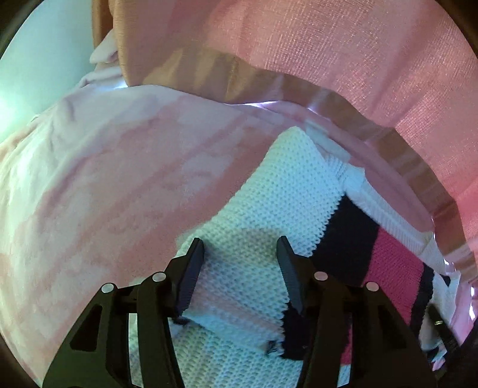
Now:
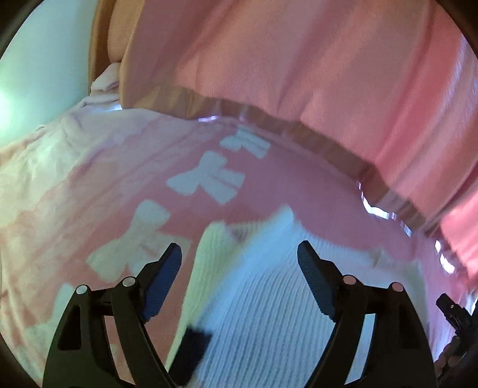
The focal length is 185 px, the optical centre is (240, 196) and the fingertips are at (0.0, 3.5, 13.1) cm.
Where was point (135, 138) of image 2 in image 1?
[137, 135]
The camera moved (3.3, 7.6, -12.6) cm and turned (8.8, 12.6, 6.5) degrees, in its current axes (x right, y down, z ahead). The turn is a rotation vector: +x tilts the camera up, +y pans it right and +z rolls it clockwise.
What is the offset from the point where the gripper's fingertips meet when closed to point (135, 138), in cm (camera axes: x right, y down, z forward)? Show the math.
Match in image 1: (137, 135)
Lens distortion: too large to triangulate
Depth by eye ≈ 26.5 cm
Right of the camera ≈ -17.8 cm
Down from the camera ≈ -9.8 cm
From the fingertips = (right, down, depth) - fingertips = (-17.8, -9.8, 26.5) - (0.0, 3.5, 13.1) = (-17.8, -13.3, 13.4) cm
Between the fingers? no
